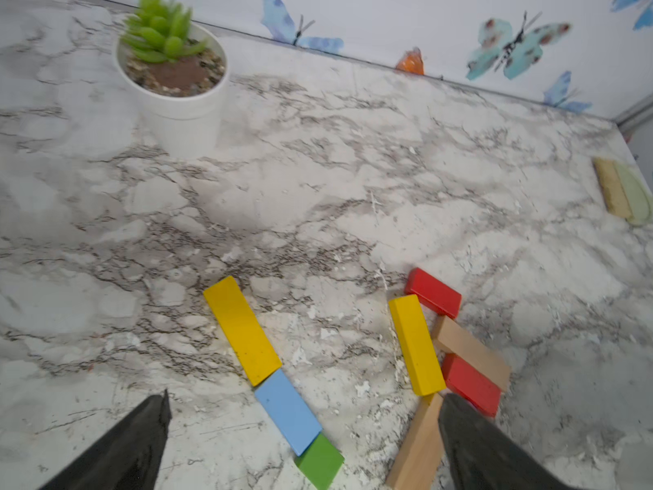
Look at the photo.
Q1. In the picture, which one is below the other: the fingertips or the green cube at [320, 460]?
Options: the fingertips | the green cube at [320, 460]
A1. the green cube at [320, 460]

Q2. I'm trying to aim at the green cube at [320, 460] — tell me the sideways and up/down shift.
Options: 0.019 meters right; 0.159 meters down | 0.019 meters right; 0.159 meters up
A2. 0.019 meters right; 0.159 meters down

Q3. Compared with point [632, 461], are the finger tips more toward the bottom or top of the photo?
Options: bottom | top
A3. top

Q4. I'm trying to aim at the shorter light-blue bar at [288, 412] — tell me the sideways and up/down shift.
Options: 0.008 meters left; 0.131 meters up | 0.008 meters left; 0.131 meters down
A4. 0.008 meters left; 0.131 meters down

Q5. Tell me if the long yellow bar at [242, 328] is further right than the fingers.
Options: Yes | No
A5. No

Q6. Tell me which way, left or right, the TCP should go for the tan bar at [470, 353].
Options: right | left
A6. right

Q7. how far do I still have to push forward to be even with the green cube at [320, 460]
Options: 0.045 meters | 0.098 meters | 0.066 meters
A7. 0.066 meters

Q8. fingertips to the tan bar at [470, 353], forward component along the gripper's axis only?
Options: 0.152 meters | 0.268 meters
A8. 0.152 meters

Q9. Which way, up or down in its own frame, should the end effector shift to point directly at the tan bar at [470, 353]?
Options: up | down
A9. down

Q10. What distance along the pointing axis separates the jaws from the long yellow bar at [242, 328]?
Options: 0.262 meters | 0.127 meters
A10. 0.127 meters

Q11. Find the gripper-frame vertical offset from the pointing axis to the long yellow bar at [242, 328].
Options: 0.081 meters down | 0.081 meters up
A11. 0.081 meters down

